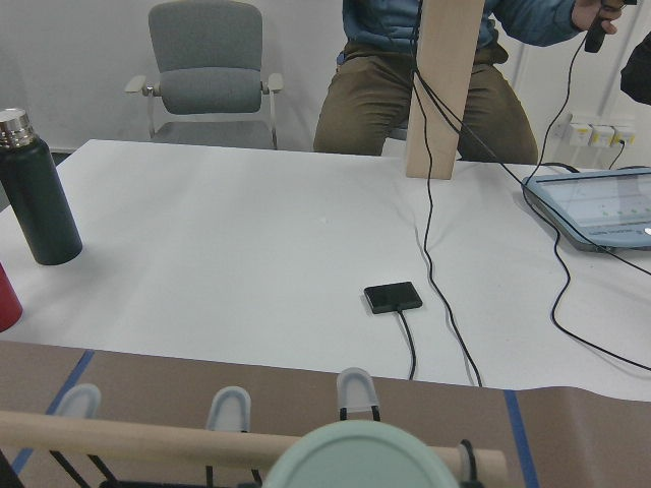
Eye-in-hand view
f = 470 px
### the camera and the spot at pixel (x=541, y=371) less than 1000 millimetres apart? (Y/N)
Y

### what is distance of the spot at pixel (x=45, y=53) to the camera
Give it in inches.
about 86 inches

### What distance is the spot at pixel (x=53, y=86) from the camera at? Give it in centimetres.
about 227 centimetres

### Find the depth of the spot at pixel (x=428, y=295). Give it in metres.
about 0.69 metres

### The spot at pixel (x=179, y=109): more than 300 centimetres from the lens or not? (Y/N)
N

